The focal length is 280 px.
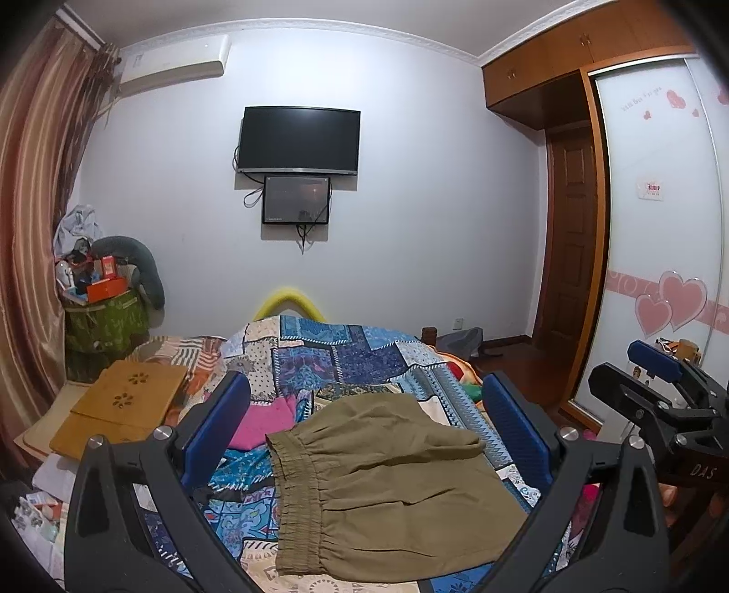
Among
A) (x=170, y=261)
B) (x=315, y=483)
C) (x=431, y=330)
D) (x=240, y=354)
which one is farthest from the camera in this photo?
(x=170, y=261)

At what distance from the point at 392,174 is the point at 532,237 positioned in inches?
55.65

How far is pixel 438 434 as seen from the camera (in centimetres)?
47.2

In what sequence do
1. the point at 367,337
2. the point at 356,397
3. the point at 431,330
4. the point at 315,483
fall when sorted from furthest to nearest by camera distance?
the point at 431,330 → the point at 367,337 → the point at 356,397 → the point at 315,483

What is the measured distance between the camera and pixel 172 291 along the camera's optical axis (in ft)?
4.890

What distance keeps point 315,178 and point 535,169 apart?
1.950 metres

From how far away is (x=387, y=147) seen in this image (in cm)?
165.7

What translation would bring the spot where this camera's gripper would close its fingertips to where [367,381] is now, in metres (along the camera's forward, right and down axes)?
(0.649, 0.003, 0.217)

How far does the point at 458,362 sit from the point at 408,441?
0.418m

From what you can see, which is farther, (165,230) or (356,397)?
(165,230)

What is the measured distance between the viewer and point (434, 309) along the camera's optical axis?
2025mm

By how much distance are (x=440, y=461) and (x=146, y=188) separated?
2030 millimetres

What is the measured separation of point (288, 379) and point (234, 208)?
3.941ft

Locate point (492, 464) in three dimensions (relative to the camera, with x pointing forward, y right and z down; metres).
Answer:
(0.430, 0.246, 0.330)

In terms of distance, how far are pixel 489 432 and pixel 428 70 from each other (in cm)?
224.9

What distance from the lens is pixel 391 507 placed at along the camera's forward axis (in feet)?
0.938

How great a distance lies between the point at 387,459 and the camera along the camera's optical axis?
40.0 centimetres

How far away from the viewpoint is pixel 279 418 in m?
0.570

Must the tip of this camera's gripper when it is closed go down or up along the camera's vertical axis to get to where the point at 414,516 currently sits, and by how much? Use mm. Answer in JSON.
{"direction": "down", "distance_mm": 260}

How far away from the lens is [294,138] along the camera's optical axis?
1.443m

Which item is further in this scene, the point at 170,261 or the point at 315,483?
the point at 170,261

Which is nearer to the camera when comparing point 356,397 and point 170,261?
point 356,397

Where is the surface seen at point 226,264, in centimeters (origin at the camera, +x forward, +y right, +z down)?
(156.5, -85.9, -18.3)

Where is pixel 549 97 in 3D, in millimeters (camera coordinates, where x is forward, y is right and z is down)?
(1274, 1293, -1378)

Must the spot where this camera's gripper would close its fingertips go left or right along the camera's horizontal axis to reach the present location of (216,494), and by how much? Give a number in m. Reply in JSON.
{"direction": "left", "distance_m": 0.264}

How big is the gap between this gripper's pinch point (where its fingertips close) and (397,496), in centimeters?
31.2

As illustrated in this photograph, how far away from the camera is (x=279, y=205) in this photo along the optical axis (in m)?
1.513
